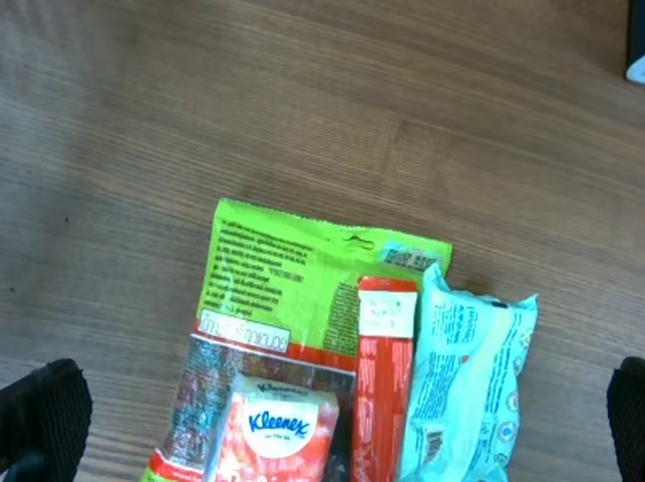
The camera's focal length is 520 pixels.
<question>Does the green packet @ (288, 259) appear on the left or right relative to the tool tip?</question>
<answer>Left.</answer>
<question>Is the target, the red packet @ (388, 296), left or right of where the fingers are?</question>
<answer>Right.</answer>
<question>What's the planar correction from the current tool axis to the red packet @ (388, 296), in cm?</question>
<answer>2.1 centimeters right; 10.1 centimeters down.</answer>
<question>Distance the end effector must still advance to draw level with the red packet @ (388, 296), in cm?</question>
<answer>16.6 centimeters.</answer>
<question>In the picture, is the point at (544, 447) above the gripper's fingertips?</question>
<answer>No.</answer>
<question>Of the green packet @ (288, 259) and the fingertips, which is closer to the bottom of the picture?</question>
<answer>The fingertips.</answer>
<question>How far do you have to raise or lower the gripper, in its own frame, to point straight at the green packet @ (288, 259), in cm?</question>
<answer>8.1 centimeters down.</answer>
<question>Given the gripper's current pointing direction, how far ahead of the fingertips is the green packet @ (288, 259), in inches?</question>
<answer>6.8 inches.</answer>
